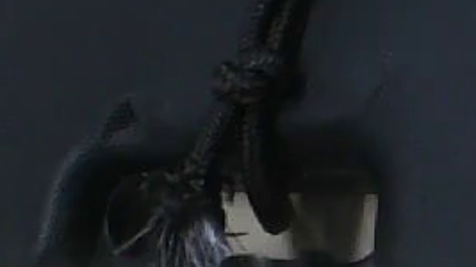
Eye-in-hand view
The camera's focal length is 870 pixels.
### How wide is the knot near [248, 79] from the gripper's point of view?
13 millimetres.

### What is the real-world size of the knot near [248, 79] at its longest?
19 millimetres.

